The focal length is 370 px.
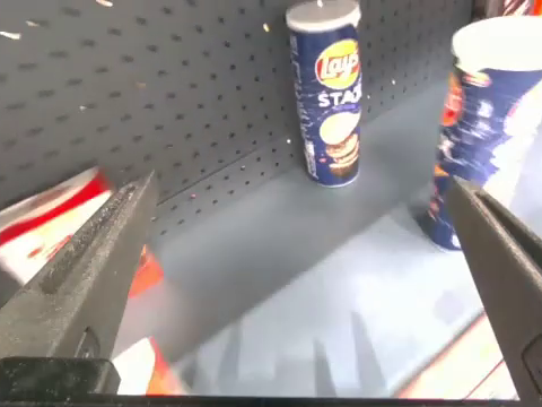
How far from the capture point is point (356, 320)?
13.41 inches

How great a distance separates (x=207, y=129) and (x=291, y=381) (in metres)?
0.275

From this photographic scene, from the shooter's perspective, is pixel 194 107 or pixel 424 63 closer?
pixel 194 107

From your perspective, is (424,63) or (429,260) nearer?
(429,260)

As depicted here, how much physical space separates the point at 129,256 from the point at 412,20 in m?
0.572

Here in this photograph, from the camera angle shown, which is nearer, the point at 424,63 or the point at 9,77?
the point at 9,77

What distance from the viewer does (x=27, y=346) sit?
6.8cm

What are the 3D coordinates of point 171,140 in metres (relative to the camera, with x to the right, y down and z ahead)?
(-0.108, -0.068, 0.402)

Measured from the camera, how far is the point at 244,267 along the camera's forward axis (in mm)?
404

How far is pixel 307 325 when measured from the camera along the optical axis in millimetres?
344

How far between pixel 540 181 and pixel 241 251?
1.225ft

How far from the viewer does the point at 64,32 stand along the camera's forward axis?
297 mm

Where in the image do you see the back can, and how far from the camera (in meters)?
(328, 96), 0.395 meters

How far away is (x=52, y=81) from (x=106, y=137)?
0.220ft

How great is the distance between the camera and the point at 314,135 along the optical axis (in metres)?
0.435

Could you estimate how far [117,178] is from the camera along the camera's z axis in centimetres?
38.4

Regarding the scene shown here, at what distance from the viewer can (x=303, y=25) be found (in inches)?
13.68

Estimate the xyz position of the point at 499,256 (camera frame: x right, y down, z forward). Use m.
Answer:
(0.060, 0.014, 0.096)
